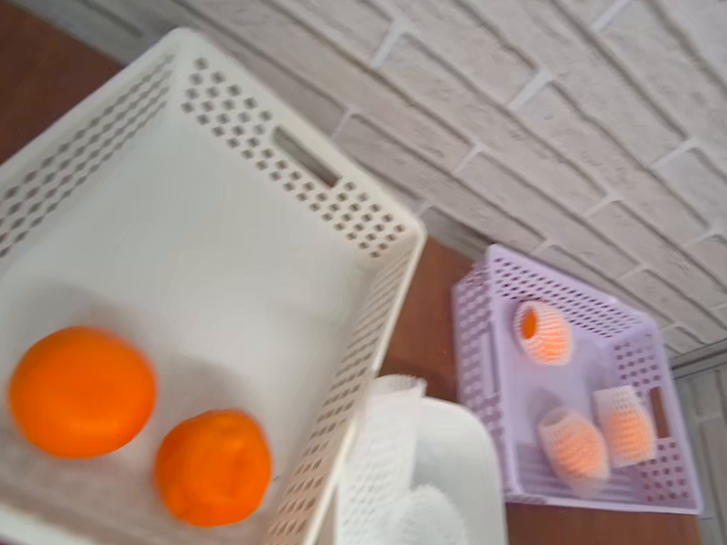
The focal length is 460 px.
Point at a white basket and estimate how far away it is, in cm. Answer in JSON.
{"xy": [184, 222], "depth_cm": 39.7}
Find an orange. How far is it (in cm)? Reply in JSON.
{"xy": [85, 381], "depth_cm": 27.3}
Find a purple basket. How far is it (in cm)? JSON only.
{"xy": [605, 338], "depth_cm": 69.3}
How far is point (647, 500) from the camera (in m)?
0.607
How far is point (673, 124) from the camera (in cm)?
45.9
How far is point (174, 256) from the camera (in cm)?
38.3
